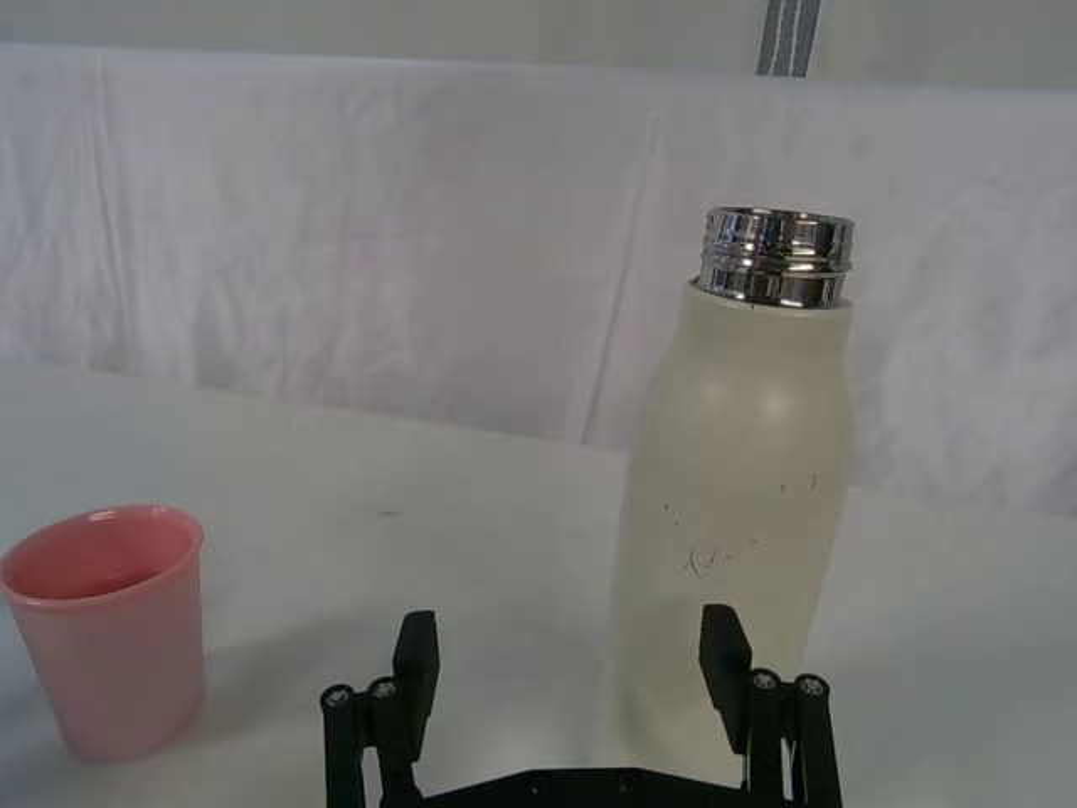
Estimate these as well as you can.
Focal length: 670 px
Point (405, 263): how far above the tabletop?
Relative to the tabletop, the height of point (405, 263) is 134 mm.
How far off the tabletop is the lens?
The camera is 234 mm above the tabletop.
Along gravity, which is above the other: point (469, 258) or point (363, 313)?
The one that's higher is point (469, 258).
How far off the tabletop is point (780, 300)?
Point (780, 300) is 200 mm above the tabletop.
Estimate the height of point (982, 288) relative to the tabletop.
Relative to the tabletop, the height of point (982, 288) is 161 mm.
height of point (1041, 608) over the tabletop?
Measured up from the tabletop, point (1041, 608) is at 0 mm.
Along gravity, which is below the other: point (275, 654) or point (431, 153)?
The one that's lower is point (275, 654).
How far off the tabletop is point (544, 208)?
Point (544, 208) is 193 mm above the tabletop.
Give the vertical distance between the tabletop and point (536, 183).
Measured up from the tabletop, point (536, 183) is at 213 mm.
